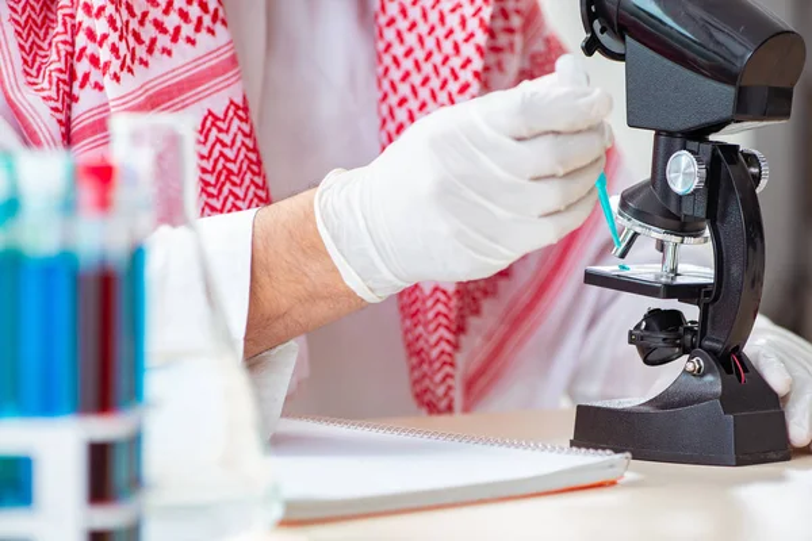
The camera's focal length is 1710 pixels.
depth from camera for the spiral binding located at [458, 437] Depth: 77.5 cm.
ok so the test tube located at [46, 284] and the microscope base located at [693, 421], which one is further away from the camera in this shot The microscope base is the more distant one.
